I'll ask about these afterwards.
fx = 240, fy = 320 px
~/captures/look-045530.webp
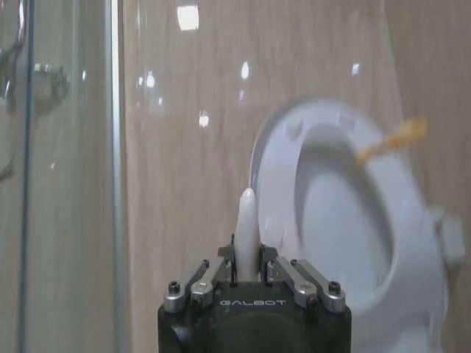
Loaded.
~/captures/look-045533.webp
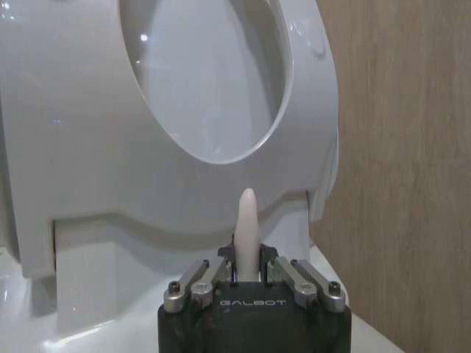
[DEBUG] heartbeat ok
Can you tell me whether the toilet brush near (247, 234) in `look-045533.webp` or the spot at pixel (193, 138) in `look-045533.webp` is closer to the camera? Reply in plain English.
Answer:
The toilet brush near (247, 234) in `look-045533.webp`, by the look of it.
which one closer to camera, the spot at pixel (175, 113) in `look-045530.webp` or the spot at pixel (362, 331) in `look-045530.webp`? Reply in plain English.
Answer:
The spot at pixel (362, 331) in `look-045530.webp` is closer to the camera.
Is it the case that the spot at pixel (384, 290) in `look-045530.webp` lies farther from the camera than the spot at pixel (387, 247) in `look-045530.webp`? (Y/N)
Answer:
N
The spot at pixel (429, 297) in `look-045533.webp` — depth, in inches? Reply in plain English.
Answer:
I'd say 19.8 in.
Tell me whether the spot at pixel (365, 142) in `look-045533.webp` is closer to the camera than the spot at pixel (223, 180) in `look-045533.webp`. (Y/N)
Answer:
N
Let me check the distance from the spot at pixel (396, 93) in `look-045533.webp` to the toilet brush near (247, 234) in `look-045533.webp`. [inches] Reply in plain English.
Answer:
Estimated: 22.0 in.
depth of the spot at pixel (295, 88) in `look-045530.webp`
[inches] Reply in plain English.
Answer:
Approximately 36.7 in.
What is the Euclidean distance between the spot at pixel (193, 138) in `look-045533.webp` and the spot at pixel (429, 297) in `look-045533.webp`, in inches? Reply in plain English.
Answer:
I get 21.7 in.
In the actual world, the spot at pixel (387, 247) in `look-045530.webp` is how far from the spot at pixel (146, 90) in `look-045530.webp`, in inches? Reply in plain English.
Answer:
Somewhere around 33.2 in.
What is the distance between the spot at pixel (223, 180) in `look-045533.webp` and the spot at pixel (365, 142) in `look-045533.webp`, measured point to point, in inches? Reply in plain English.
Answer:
approx 20.6 in
